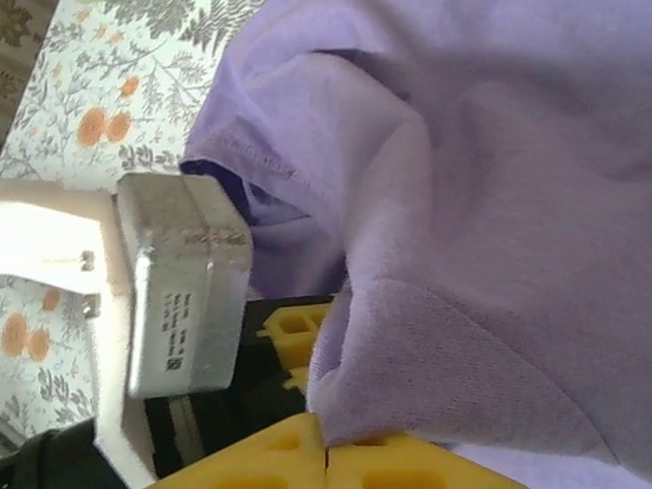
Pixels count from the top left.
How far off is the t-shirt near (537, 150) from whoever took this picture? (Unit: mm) 253
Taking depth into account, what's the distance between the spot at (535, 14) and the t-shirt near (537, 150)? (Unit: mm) 77
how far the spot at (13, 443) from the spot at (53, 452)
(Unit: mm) 364
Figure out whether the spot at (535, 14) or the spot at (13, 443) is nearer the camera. spot at (535, 14)
